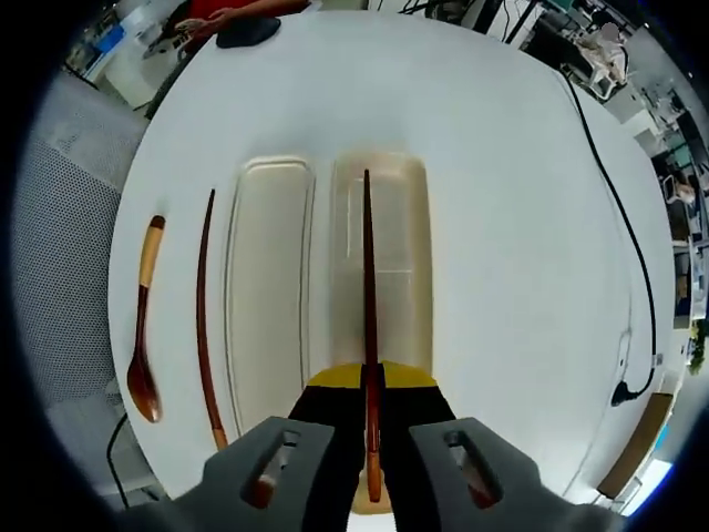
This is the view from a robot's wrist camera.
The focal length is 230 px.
> Find the distance between the surface at (458, 334) and the surface at (441, 278). I need it in millimetres. Just the number.
37
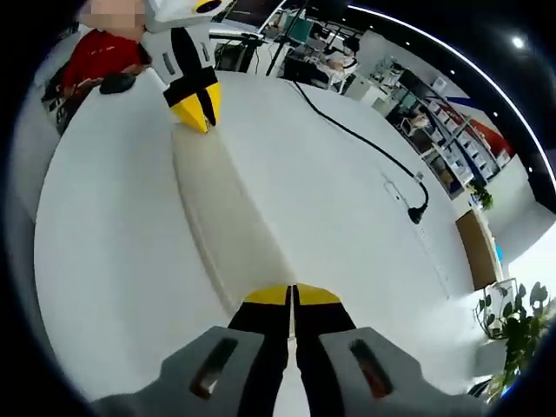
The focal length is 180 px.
> Find the distance between the surface at (387, 211) and the surface at (215, 294). I need it in millimetres. Just the number.
283
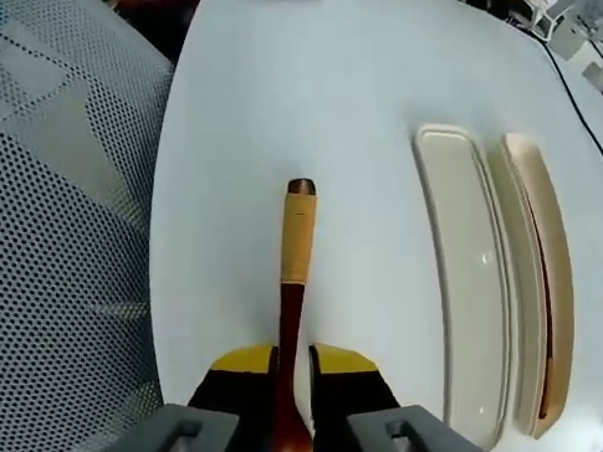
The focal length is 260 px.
> Find the distance between the surface at (353, 87) and the surface at (168, 175). I need it in millimetres. Just the number.
140
